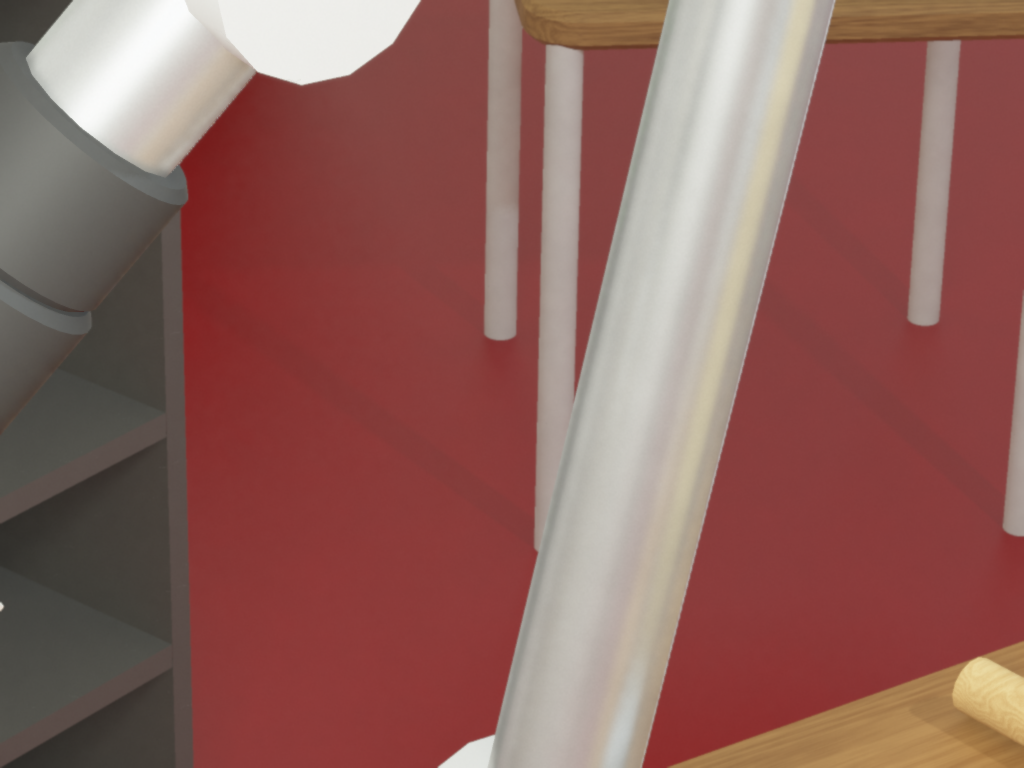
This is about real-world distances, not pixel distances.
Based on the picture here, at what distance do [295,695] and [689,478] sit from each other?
5.286 ft

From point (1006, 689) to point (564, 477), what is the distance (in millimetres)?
377

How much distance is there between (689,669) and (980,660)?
4.224 feet

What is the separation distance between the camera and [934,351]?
336.5 centimetres

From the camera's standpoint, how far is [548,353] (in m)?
2.95

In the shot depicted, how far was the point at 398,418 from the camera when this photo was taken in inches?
127.36

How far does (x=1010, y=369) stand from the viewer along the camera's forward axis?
3336 mm

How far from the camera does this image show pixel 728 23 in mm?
1202

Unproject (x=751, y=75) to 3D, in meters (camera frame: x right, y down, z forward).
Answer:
(0.075, -0.097, 1.207)

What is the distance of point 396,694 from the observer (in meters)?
2.85

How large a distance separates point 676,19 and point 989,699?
18.48 inches

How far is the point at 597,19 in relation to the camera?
2824mm

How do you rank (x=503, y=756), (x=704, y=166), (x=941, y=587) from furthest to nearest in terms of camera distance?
(x=941, y=587) → (x=503, y=756) → (x=704, y=166)

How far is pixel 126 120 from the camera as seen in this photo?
1038mm

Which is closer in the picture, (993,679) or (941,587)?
(993,679)

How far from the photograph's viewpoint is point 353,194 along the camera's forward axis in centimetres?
363.7

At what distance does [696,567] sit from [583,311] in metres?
0.46

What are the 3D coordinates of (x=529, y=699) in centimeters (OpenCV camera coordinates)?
(0.6, 10.6, 129.0)

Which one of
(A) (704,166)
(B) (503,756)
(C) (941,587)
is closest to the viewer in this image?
(A) (704,166)

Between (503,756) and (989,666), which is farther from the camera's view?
(989,666)

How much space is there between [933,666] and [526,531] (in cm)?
36.4

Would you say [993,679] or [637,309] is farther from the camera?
[993,679]

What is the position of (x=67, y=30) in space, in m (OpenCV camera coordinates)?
(-0.121, -0.096, 1.043)
